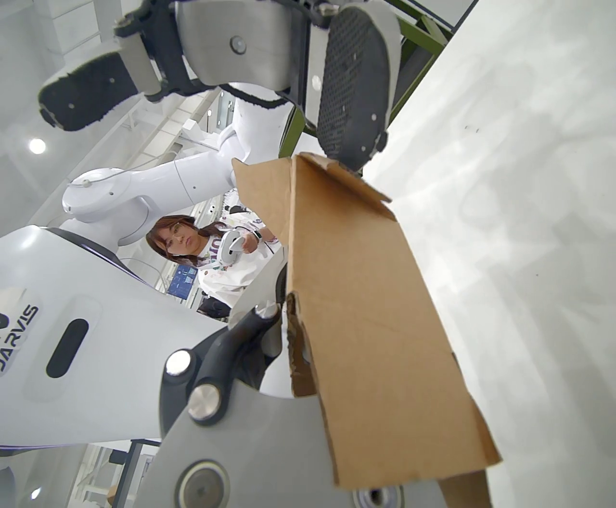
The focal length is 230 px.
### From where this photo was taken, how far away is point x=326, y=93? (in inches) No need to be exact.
4 in or so.

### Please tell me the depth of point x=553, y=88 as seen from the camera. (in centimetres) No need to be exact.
Estimated at 19 cm.

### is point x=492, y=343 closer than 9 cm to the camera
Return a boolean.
false

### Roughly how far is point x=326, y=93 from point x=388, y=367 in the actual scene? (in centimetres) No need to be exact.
roughly 10 cm

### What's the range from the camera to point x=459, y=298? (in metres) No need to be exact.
0.24 m or so.

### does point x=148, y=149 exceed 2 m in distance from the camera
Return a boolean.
true

